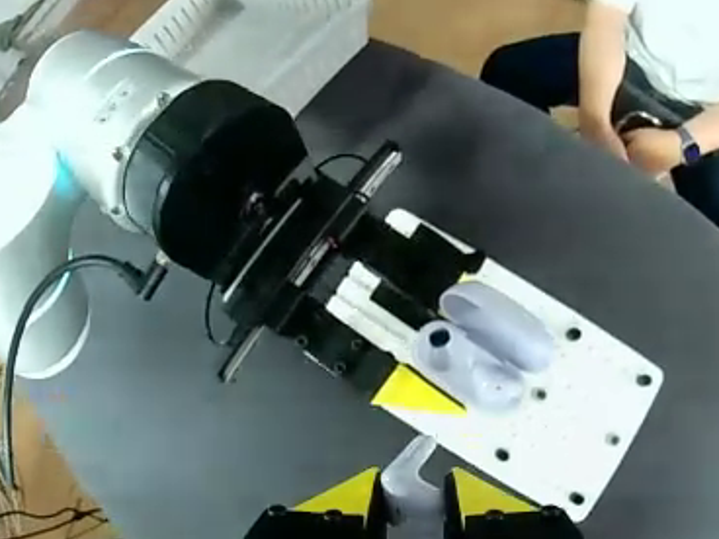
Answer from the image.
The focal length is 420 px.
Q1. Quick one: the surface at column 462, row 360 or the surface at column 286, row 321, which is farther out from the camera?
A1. The surface at column 286, row 321

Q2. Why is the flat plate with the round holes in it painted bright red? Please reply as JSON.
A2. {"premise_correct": false, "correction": "The flat plate with round holes is white, not red."}

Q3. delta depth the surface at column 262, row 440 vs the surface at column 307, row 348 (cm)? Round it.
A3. 18cm

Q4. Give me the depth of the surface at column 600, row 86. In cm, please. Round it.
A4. 59cm

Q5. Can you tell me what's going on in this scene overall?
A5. A robot arm reaches over a dark gray table, with its black gripper at a white plate and a pale, rounded open case. Another gripper at the bottom edge holds a small pale object between yellow fingertips. A person sits beside the table, and a white basket is in the background.

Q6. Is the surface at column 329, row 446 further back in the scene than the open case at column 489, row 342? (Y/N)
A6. Y

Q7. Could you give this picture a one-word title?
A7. Robotics

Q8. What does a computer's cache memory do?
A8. Keeps frequently used data quickly accessible

